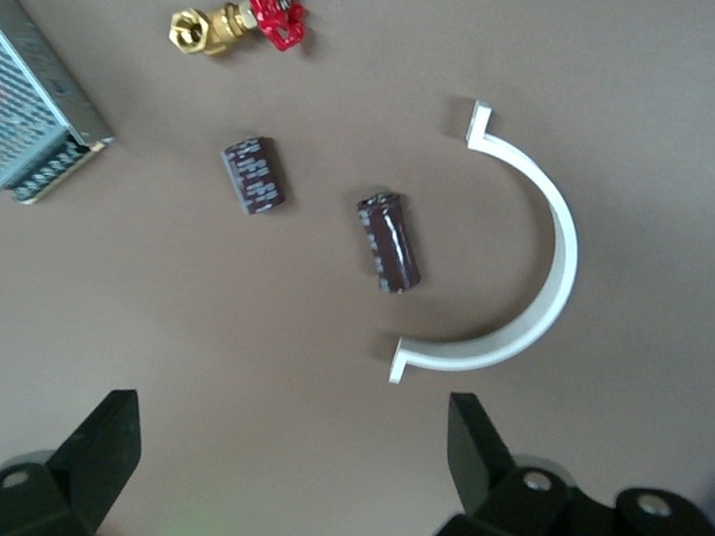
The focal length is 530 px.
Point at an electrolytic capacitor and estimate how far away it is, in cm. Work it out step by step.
Pixel: (381, 213)
Edges: (376, 194), (401, 291)
Apparent size = sqrt((401 - 376)^2 + (291 - 194)^2) = 100 px
True size: about 6.6 cm
Depth = focal length * true size / apparent size = 530 * 6.6 / 100 = 35.0 cm
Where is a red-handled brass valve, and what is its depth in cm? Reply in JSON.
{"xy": [272, 10], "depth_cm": 29.1}
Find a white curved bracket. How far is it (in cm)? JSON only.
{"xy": [480, 352], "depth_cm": 36.0}
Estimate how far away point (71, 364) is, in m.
0.454
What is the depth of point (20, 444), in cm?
49.5
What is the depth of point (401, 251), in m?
0.343
